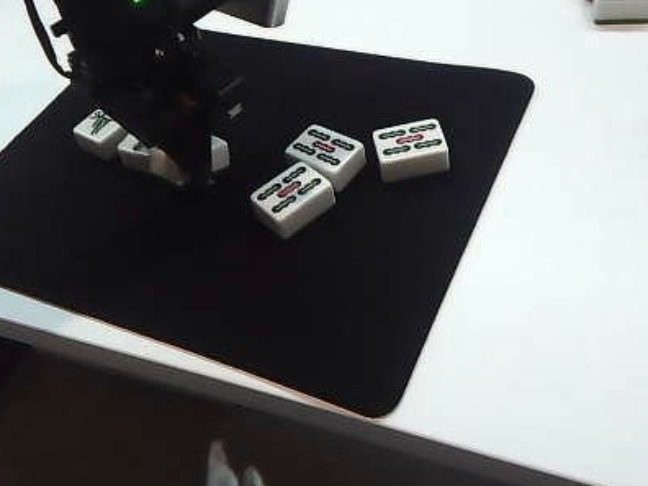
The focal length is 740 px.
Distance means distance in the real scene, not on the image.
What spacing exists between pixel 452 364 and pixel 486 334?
26 millimetres

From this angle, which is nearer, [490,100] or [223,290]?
[223,290]

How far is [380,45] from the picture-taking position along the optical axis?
0.59m

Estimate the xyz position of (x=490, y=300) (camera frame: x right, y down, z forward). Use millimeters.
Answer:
(92, 32, 418)

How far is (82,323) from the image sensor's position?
45.3 centimetres

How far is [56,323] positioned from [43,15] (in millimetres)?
384

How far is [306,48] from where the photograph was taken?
1.966 feet

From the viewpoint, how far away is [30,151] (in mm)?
565

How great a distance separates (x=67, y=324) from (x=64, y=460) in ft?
3.13

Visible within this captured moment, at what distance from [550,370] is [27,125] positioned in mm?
439

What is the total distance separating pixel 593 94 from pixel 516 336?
0.21 metres

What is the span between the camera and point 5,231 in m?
0.51

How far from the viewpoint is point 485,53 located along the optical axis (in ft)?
1.85

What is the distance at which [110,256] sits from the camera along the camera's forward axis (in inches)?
18.93

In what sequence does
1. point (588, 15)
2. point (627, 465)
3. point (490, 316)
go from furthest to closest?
point (588, 15) > point (490, 316) > point (627, 465)

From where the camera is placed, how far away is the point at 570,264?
42.6 cm

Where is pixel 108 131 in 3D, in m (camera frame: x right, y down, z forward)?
(-0.156, -0.080, 0.531)

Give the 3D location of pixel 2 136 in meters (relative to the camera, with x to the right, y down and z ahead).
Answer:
(-0.257, -0.085, 0.587)

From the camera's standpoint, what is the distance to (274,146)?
0.53 m

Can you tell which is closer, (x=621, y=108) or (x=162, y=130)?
(x=162, y=130)

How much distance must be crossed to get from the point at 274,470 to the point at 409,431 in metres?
0.92

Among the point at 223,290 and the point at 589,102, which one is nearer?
the point at 223,290

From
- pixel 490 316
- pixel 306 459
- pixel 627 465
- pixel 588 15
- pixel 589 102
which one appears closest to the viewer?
pixel 627 465
